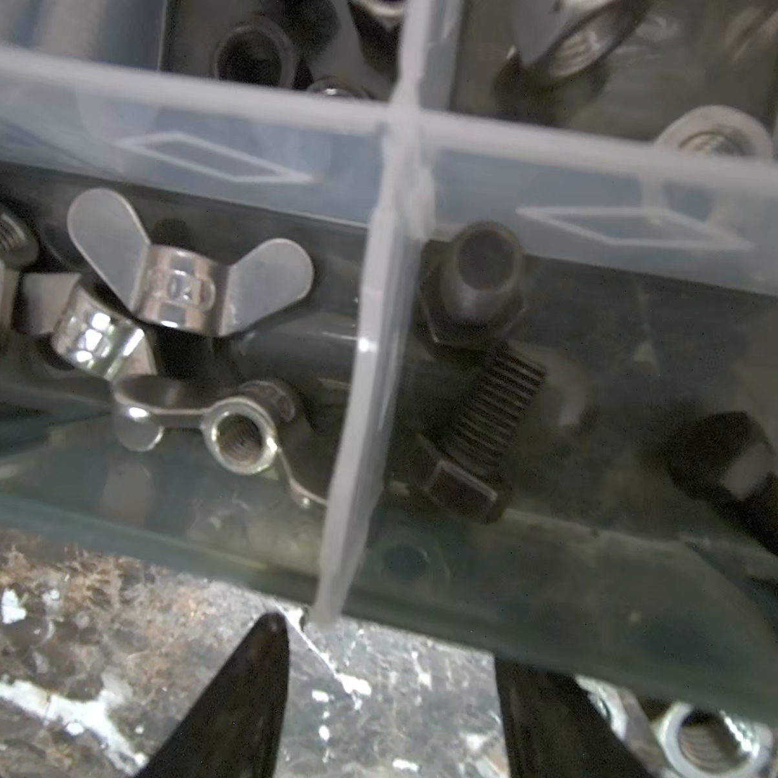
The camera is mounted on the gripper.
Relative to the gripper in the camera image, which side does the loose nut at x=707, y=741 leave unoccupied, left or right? Left
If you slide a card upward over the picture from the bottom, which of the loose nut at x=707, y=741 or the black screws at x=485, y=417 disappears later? The black screws
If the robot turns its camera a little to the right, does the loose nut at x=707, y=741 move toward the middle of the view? Yes
